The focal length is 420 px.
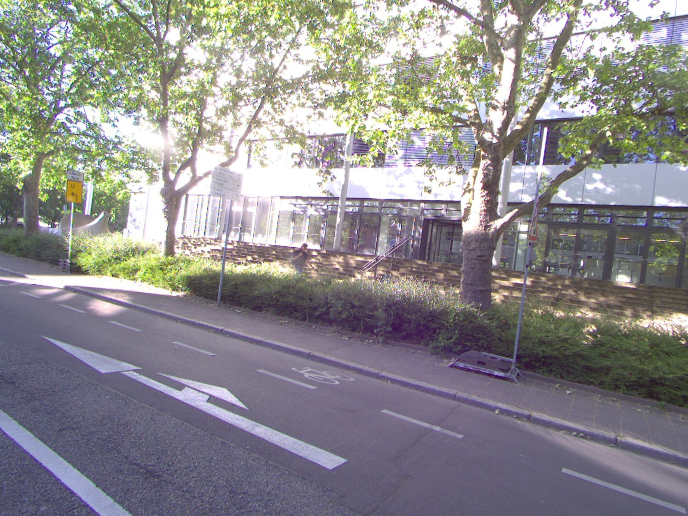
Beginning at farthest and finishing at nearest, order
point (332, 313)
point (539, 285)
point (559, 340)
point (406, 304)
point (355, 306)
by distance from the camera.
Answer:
point (539, 285)
point (355, 306)
point (332, 313)
point (406, 304)
point (559, 340)

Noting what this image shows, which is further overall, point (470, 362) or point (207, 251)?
point (207, 251)

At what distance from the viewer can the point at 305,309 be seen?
1013cm

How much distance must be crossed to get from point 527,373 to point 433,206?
20681 mm

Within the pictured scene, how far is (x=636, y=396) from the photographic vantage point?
6.60 meters

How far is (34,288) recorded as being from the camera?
11.4 m

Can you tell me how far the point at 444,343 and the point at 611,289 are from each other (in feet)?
29.9

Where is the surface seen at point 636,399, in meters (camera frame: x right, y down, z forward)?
(4.53, 2.11, 6.50)

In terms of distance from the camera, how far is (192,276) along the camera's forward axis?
1241cm

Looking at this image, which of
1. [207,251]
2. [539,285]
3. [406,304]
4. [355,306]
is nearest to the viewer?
[406,304]

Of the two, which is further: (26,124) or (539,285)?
(26,124)

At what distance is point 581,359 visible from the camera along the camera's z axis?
7.24m

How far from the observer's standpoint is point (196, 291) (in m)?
12.4

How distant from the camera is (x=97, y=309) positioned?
9.40 metres

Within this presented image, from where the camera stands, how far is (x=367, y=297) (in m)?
9.60

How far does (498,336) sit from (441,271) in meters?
9.11

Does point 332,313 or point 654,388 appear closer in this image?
point 654,388

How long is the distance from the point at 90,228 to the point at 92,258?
405 cm

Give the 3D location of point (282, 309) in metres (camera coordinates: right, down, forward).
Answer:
(-1.53, 1.25, 10.56)

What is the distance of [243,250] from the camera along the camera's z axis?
2226cm

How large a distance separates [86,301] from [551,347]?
1046cm

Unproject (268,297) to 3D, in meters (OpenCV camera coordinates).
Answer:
(-1.92, 0.97, 10.78)

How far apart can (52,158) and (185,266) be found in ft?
45.1
